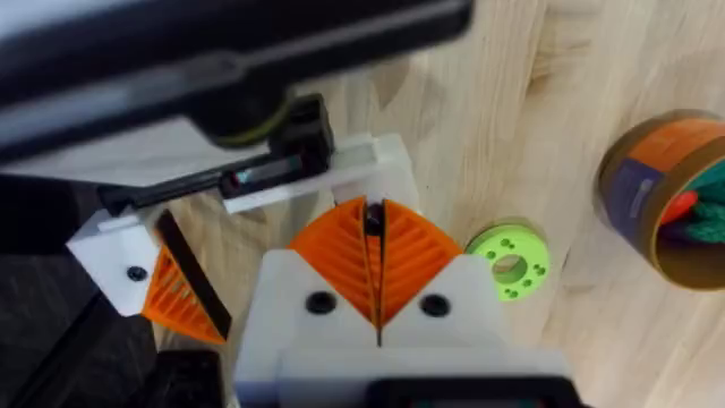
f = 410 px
[request] In this picture, how far from the camera is the bucket located at column 640, row 180?
[reply] 345 mm, roughly.
[request] What's the depth of the empty holder located at column 363, row 170 in this frame?
[reply] Depth: 183 mm.
[request] Find the distance between the point at column 169, row 232 and the camera.
[reply] Estimated at 222 mm.
[request] How distant is the bucket located at column 640, row 180 from the empty holder located at column 363, row 170?
[reply] Around 280 mm.
[request] What's the camera depth reading for the point at column 152, row 338?
[reply] Estimated at 1464 mm.
[request] The point at column 366, row 332 or the point at column 179, row 340: which one is nearer the camera?
[reply] The point at column 366, row 332, it seems.
[request] For this image, is the point at column 69, row 253 less than 1100 mm away from the camera? Write 1 for yes and 0 for no.
[reply] 0
[request] Looking from the camera, how much further away is the point at column 186, row 224 than the point at column 465, row 360?
[reply] 291 mm, approximately.
